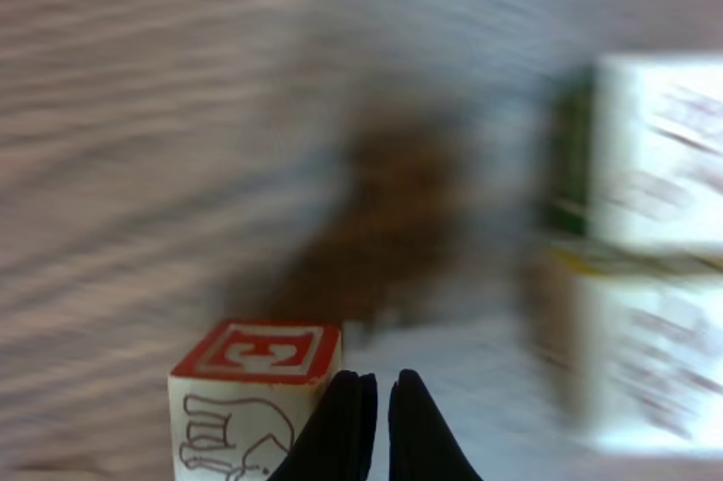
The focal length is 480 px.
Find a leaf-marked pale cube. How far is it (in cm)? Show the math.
Pixel: (671, 328)
Endpoints: (653, 454), (675, 259)
Apparent size = √((675 − 653)² + (454 − 259)²) = 196 px
Real size ≈ 3.5 cm
Depth = focal length × real size ÷ apparent size = 480 × 3.5 ÷ 196 = 8.6 cm
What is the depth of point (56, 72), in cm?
11.0
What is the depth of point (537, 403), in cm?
11.5
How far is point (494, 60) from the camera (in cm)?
10.2
